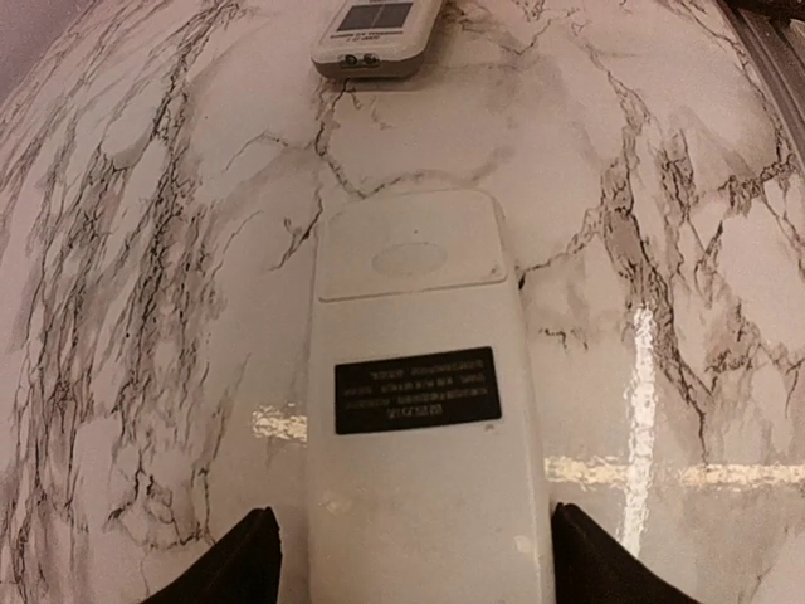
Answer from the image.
Please report the distance between the lens and the black label seen at (443, 389). -> Maybe 9.2 cm.
Please report the distance between the lens and the white remote control seen at (429, 487). -> Maybe 8.4 cm.
Find the gripper-frame vertical offset from the pointing axis to the black label seen at (443, 389). -> Move 3.3 cm up.
